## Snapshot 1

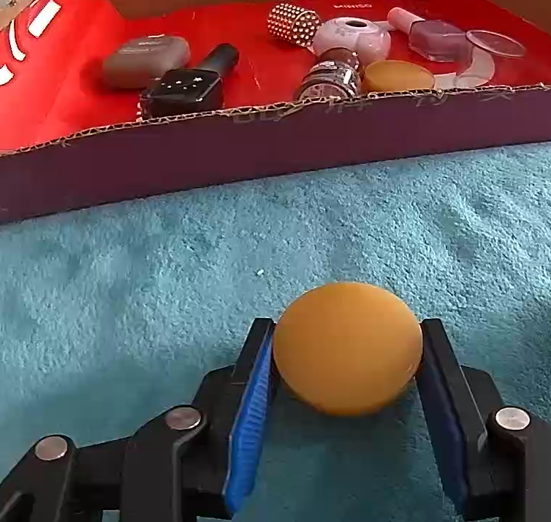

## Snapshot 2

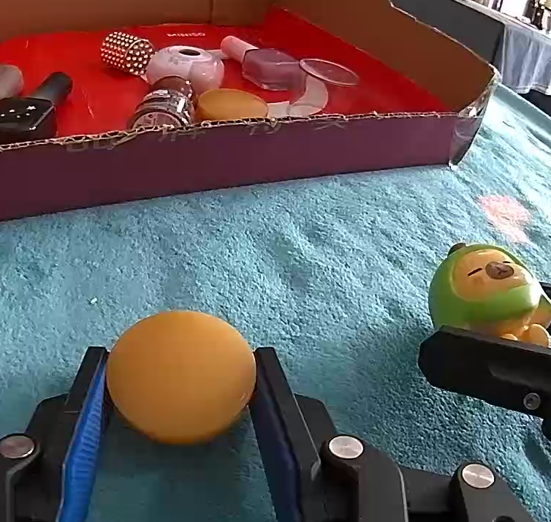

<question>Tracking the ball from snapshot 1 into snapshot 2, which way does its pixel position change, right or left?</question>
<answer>Left</answer>
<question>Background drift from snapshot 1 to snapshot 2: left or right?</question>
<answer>Left</answer>
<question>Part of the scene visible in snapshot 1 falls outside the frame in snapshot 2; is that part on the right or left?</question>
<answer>Left</answer>
